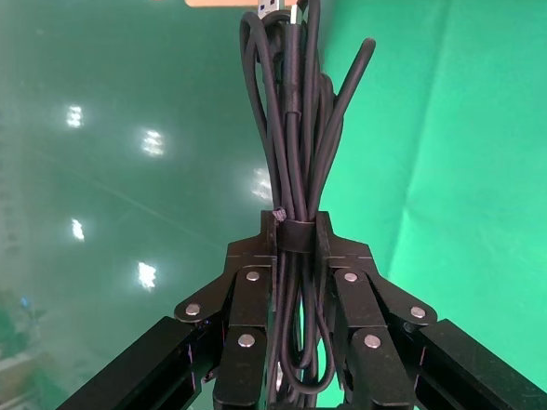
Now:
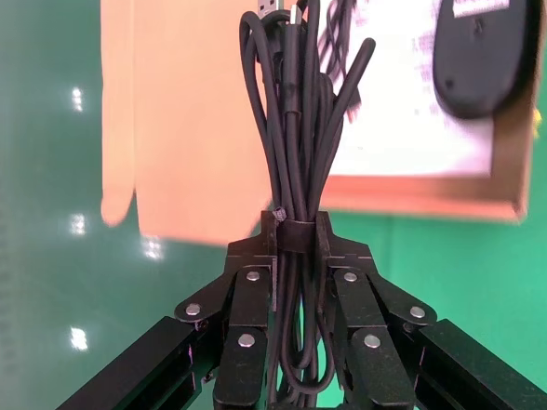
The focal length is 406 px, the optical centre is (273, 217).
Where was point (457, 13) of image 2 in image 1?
out of view
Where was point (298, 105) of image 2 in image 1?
moved
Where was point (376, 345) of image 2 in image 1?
on the gripper
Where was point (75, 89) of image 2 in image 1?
out of view
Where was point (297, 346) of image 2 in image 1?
on the gripper
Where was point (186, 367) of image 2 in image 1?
on the gripper
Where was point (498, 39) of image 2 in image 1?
out of view
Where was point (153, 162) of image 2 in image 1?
out of view
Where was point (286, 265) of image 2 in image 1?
moved
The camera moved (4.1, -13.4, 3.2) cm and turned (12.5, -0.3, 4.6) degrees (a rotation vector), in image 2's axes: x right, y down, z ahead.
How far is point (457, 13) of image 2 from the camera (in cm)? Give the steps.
In image 1: out of view, so can't triangulate
Estimated depth ≈ 25.4 cm
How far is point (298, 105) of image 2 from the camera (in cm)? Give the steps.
In image 1: it moved, so can't triangulate
Estimated depth ≈ 14.6 cm
